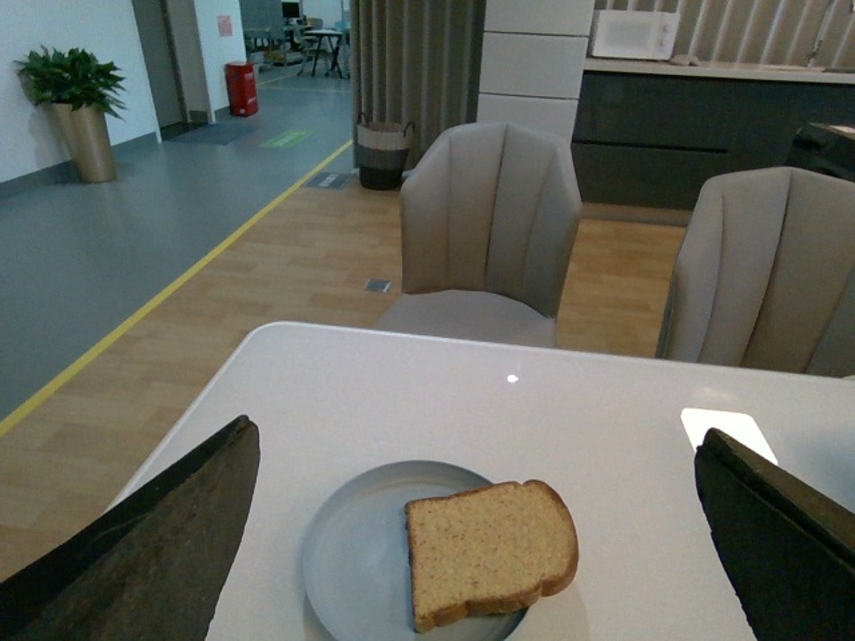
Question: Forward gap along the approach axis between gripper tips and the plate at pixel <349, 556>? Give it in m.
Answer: 0.230 meters.

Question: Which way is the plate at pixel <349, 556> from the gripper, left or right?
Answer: Left.

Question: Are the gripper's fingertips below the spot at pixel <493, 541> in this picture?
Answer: Nope.

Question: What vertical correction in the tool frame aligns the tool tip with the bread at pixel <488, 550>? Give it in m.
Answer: Down: 0.315 meters.

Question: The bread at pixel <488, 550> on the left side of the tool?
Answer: Nope.

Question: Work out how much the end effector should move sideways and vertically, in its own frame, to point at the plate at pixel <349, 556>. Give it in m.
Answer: Left: 0.077 meters, then down: 0.342 meters.

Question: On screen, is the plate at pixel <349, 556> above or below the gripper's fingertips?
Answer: Below.

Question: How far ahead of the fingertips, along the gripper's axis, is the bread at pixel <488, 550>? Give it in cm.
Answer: 21.5 centimeters.

